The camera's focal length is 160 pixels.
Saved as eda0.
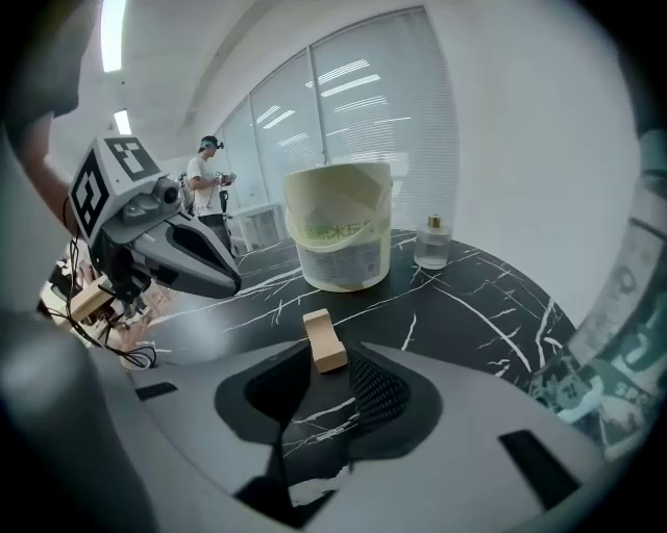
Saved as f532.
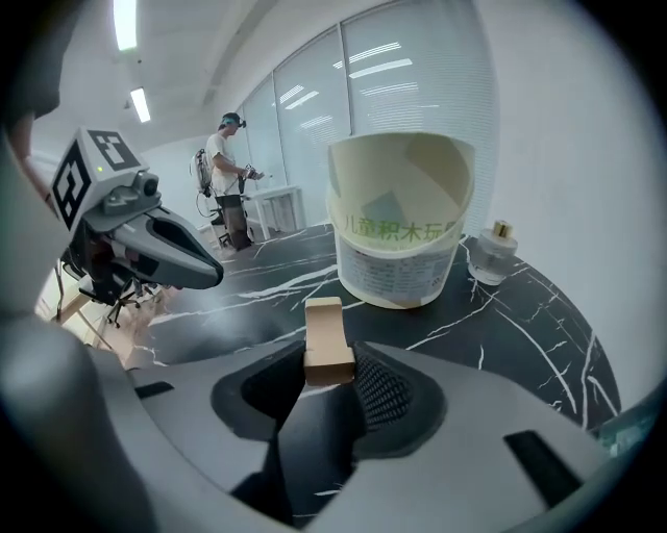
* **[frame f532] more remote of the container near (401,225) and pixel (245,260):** pixel (245,260)
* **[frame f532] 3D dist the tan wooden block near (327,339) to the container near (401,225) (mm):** 114
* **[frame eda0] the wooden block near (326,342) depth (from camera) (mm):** 153
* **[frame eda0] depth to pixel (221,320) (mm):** 222
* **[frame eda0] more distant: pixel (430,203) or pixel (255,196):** pixel (255,196)
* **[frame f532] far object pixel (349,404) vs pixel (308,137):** pixel (308,137)
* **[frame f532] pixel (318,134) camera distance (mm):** 1329
